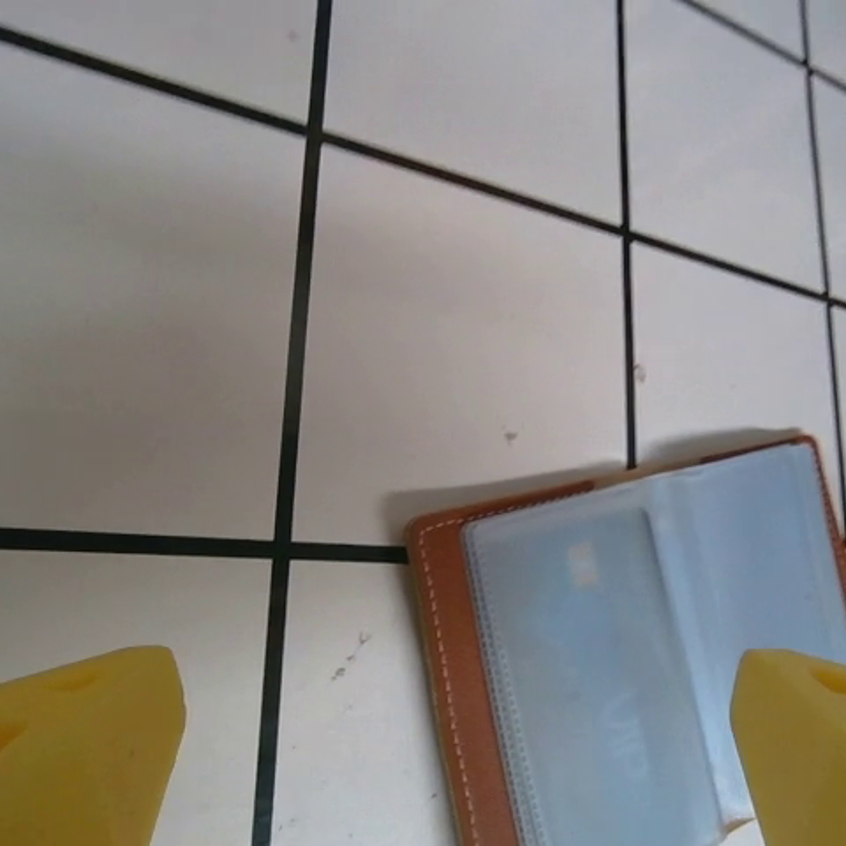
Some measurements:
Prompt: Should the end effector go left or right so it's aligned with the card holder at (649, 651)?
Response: The card holder at (649, 651)? right.

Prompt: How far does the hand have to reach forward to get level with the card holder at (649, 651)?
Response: About 6.6 cm along the axis.

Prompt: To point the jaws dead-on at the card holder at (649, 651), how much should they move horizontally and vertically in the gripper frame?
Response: Go 5.0 cm right and 5.9 cm down.

